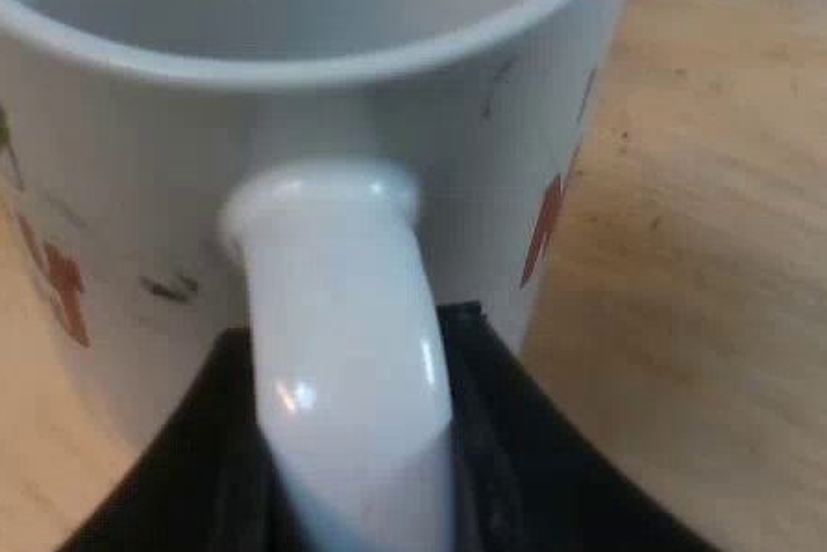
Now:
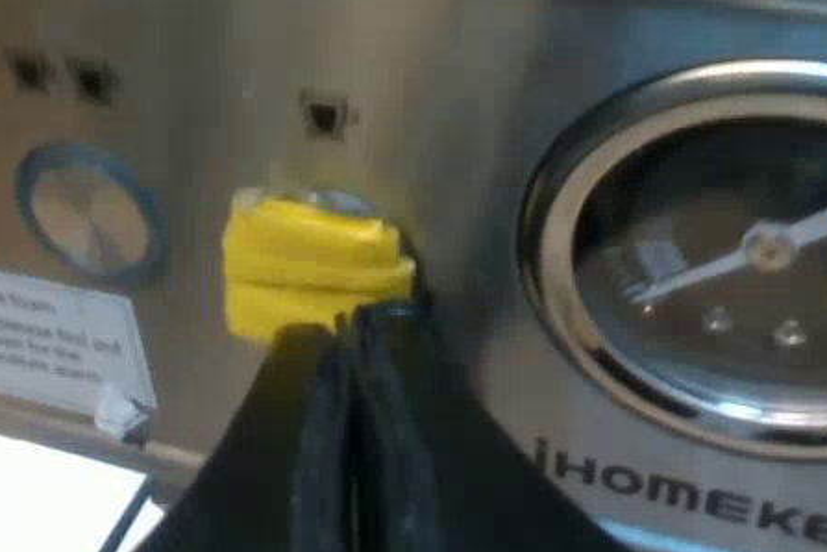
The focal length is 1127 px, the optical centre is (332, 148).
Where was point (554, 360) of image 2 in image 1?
out of view
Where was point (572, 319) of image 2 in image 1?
out of view
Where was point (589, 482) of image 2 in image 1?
out of view
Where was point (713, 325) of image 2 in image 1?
out of view
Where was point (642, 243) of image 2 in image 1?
out of view
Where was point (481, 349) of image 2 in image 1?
out of view
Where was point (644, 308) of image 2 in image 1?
out of view
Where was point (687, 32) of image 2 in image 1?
out of view
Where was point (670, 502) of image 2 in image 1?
out of view
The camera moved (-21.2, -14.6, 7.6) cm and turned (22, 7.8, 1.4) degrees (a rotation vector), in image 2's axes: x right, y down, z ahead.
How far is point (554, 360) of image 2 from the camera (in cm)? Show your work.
Same point in image 1: out of view, so can't triangulate
Depth ≈ 12.8 cm
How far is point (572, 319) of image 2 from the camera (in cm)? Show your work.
Same point in image 1: out of view, so can't triangulate
Depth ≈ 12.3 cm
